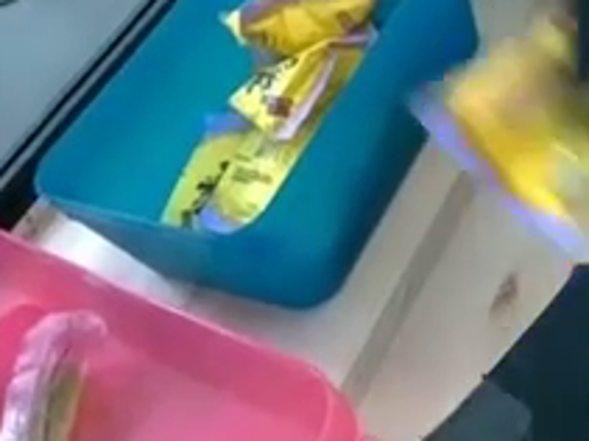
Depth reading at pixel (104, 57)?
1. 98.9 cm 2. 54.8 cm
2

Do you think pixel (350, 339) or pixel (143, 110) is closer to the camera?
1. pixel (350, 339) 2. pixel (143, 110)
1

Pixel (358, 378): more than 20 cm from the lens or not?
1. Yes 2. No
1

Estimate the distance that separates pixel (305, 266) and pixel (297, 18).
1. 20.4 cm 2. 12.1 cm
2

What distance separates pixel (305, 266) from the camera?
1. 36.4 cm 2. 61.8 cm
1

